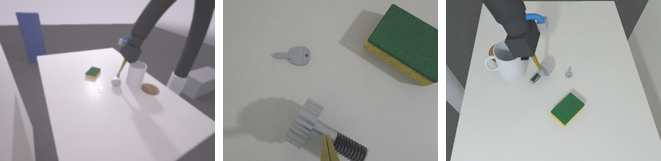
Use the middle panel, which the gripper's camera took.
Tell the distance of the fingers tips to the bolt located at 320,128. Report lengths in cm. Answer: about 1.9 centimetres
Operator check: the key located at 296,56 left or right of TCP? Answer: left
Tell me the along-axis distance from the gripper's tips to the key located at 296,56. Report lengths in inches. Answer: about 2.9 inches
